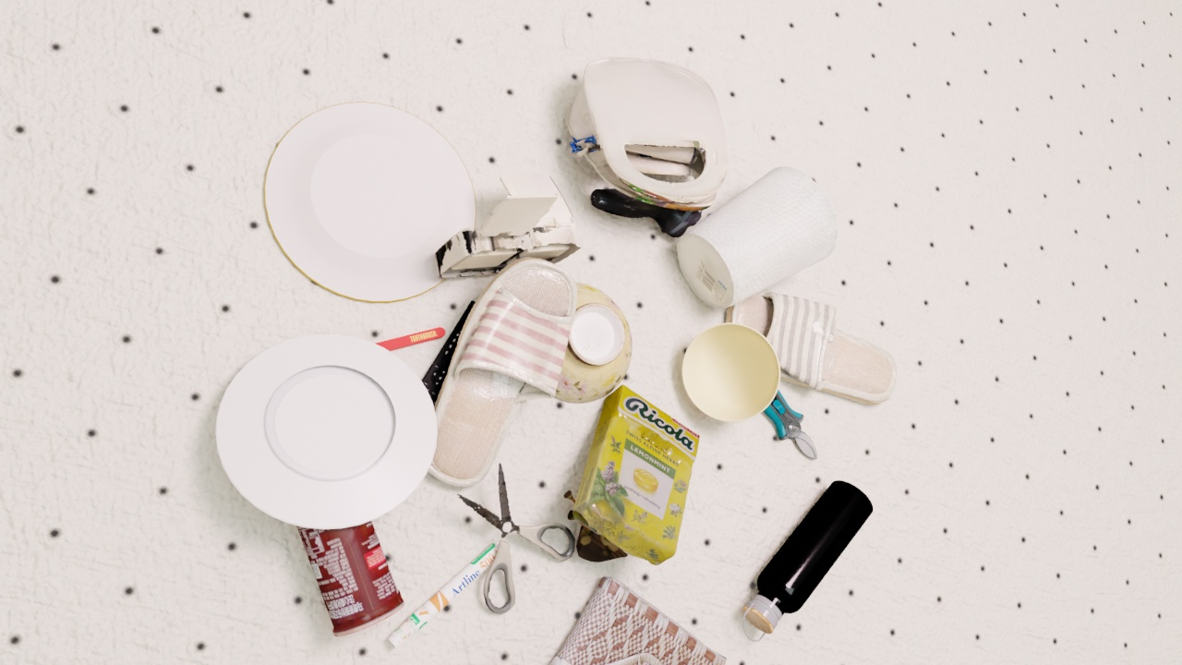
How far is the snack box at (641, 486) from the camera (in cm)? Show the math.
Opposite edges: (666, 413), (611, 551)
True span parallel to the image plane ≈ 16.6 cm
Apparent span = √((666 − 611)² + (551 − 413)²) = 149 px
Focal length ≈ 850 px
Depth = focal length × true span / apparent span = 850 × 16.6 / 149 = 94.7 cm
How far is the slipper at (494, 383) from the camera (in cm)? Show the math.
Opposite edges: (543, 259), (465, 487)
True span parallel to the image plane ≈ 25.6 cm
Apparent span = √((543 − 465)² + (487 − 259)²) = 241 px
Depth = focal length × true span / apparent span = 850 × 25.6 / 241 = 90.3 cm
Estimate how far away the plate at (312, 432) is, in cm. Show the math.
Opposite edges: (214, 432), (437, 432)
True span parallel to the image plane ≈ 21.8 cm
Apparent span = 437 − 214 = 223 px
Depth = focal length × true span / apparent span = 850 × 21.8 / 223 = 83.1 cm
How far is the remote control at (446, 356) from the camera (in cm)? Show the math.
Opposite edges: (473, 300), (433, 402)
True span parallel to the image plane ≈ 12.1 cm
Apparent span = √((473 − 433)² + (402 − 300)²) = 110 px
Depth = focal length × true span / apparent span = 850 × 12.1 / 110 = 93.5 cm
